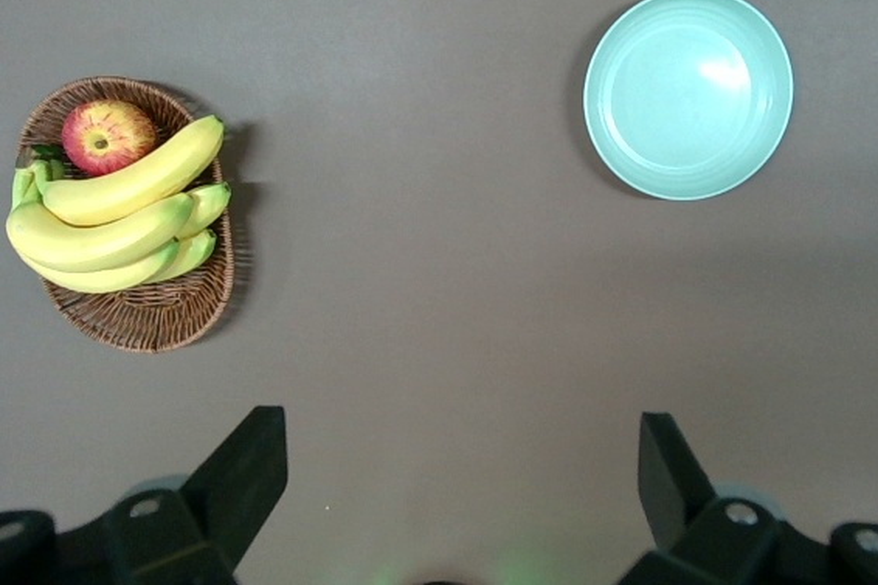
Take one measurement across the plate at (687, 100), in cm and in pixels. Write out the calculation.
True span ≈ 19.7 cm
Edges: (585, 93), (791, 93)
Span in pixels = 791 - 585 = 206 px
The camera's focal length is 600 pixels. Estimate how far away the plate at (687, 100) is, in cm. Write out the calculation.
Depth = focal length * true span / span in pixels = 600 * 19.7 / 206 = 57.4 cm
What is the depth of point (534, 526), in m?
0.690
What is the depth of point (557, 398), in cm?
65.9
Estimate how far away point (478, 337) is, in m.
0.647
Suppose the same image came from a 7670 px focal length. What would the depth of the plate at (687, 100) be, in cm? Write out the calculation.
Depth = focal length * true span / span in pixels = 7670 * 19.7 / 206 = 733.5 cm
